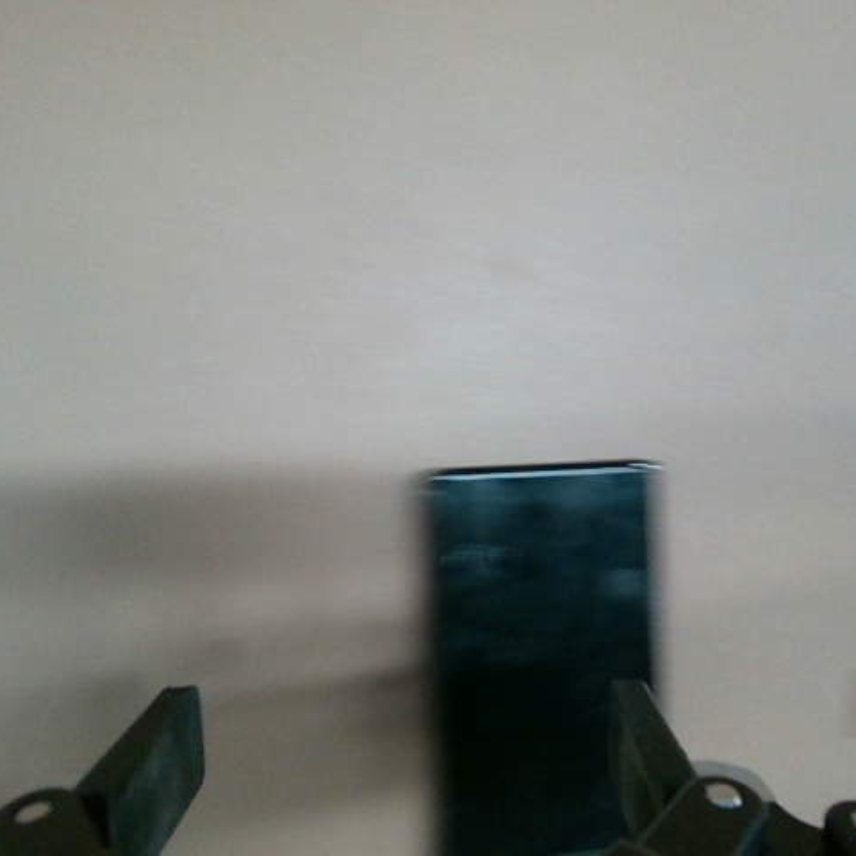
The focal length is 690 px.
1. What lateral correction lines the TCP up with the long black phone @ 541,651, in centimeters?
right 3.7
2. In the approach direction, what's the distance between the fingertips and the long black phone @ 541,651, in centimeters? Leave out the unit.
4.6
